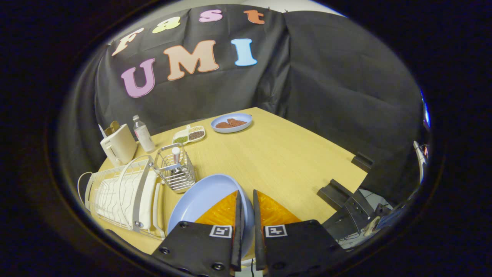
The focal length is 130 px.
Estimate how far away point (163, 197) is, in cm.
24.9
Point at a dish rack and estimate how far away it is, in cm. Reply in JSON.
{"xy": [180, 173], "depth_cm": 25.9}
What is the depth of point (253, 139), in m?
0.473
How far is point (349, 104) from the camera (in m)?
0.628
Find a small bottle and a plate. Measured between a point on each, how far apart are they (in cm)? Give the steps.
Small bottle: pixel (140, 129), depth ≈ 38.6 cm
Plate: pixel (245, 117), depth ≈ 61.8 cm
Difference across the image ≈ 44.7 cm
Depth difference = 61.8 − 38.6 = 23.2 cm
Total distance = √(difference across the image² + depth difference²) = √(44.7² + 23.2²) = 50.4 cm
